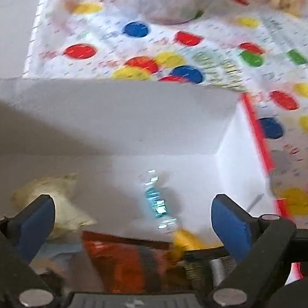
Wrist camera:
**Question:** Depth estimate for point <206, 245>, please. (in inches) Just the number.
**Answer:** 11.9

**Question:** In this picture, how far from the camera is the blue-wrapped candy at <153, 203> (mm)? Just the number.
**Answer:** 339

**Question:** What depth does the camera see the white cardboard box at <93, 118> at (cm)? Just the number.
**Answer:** 32.4

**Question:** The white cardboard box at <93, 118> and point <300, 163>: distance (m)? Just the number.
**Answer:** 0.277

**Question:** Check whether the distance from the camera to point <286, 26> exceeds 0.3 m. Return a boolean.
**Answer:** True

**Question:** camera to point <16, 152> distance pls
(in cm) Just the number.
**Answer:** 34.7

